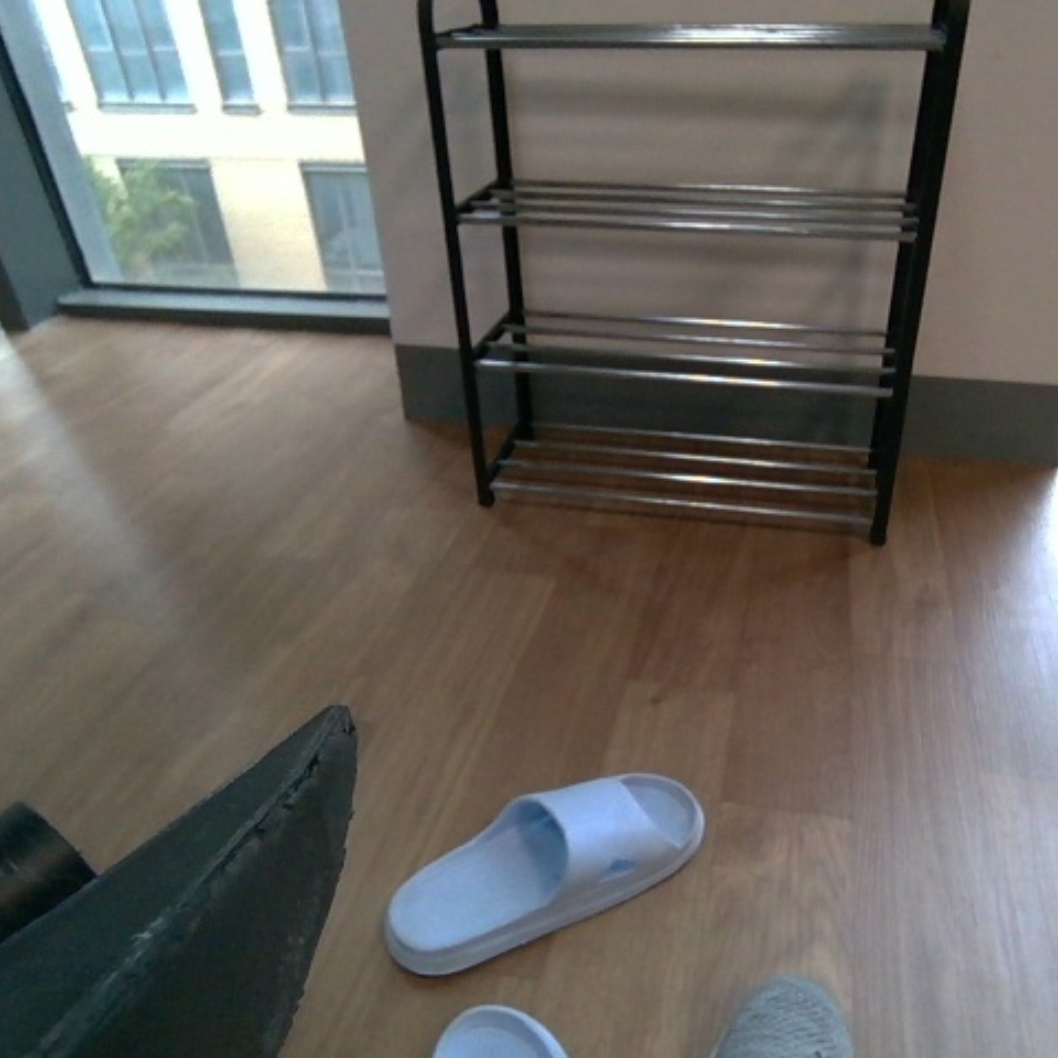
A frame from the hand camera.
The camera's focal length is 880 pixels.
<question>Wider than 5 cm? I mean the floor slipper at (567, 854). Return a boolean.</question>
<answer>True</answer>
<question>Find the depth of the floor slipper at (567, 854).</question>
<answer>63.6 cm.</answer>
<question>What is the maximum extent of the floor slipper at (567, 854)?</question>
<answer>24.9 cm.</answer>
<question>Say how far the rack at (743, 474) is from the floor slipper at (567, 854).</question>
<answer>69.1 cm.</answer>
